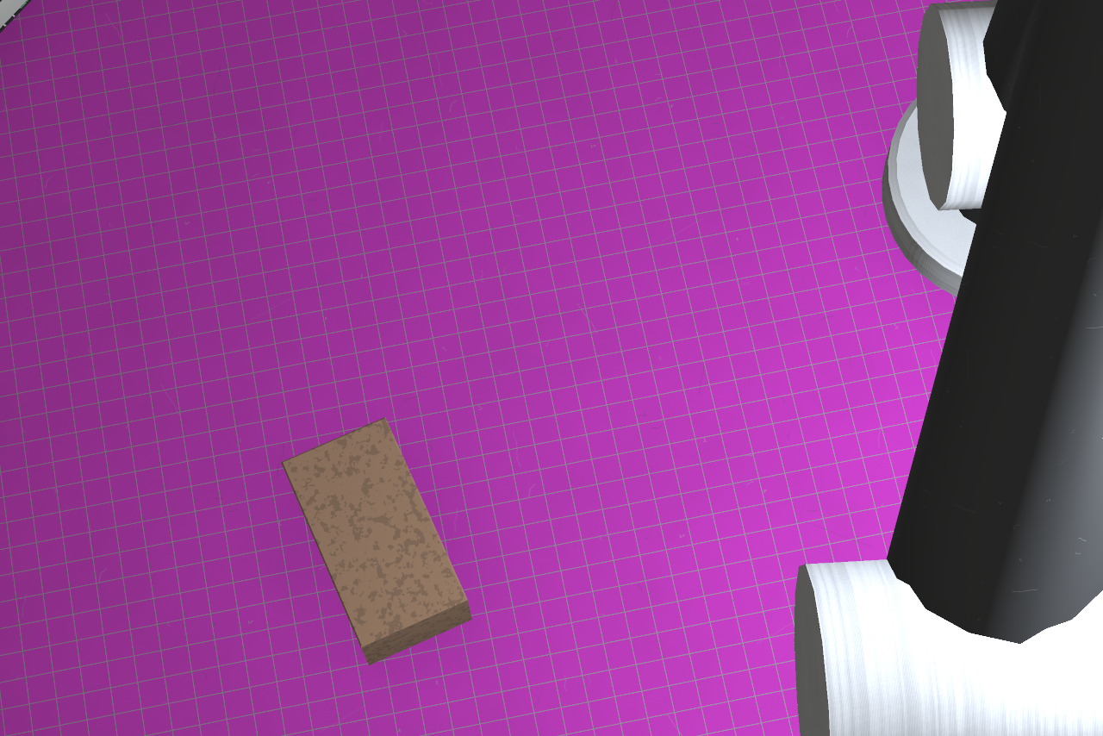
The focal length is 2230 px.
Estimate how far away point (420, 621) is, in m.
1.083
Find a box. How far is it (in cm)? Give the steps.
Pixel: (377, 540)
Opposite edges: (332, 440), (422, 641)
Size in pixels = sqrt((422 - 332)**2 + (641 - 440)**2) = 220 px
Real size ~ 11.0 cm
Distance from the camera = focal length * real size / size in pixels = 2230 * 11.0 / 220 = 111.5 cm
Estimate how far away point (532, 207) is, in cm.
120.0
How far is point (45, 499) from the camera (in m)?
1.151
